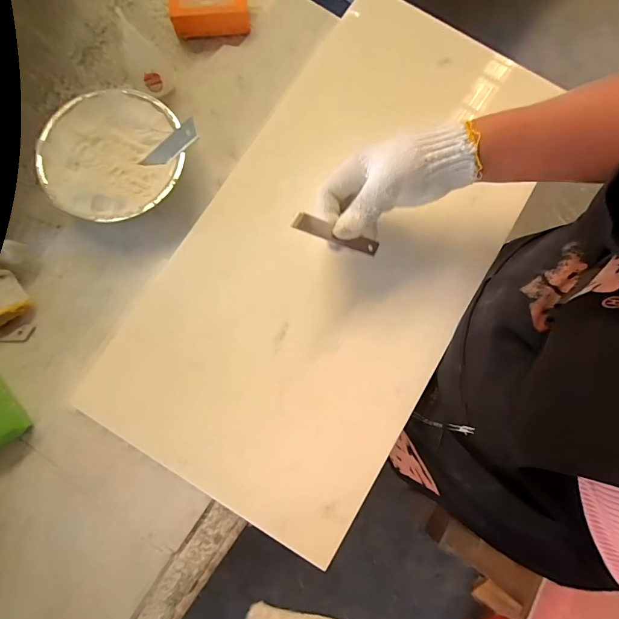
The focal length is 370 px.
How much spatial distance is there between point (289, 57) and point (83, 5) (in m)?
0.270

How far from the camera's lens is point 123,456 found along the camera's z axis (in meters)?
0.378

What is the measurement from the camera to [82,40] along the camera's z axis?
1.511 feet

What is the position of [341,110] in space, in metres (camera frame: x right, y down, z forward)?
(0.038, -0.232, 0.434)

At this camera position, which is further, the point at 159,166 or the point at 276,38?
the point at 276,38

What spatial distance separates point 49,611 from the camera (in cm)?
35.5

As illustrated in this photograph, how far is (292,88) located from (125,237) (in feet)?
0.814

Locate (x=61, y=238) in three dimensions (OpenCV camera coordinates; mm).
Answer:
(-274, -79, 411)

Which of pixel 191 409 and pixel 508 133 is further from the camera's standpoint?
pixel 191 409

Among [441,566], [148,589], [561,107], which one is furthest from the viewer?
[441,566]

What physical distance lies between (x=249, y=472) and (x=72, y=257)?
0.983ft

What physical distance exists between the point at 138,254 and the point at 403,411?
0.330 m

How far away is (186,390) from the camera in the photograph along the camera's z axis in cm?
37.4

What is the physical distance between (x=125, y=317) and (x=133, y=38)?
29.2 centimetres

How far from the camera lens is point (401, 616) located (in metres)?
1.087

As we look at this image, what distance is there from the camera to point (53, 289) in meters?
0.403

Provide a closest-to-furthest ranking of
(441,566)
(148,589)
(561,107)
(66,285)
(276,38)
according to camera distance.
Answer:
(561,107), (148,589), (66,285), (276,38), (441,566)

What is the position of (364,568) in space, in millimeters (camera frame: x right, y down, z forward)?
(170, 803, 1157)

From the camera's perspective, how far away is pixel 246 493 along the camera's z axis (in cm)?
36.3

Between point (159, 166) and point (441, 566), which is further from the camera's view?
point (441, 566)

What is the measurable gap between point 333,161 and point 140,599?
0.500m

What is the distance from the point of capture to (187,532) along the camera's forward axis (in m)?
0.376

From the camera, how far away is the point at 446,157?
0.311 metres
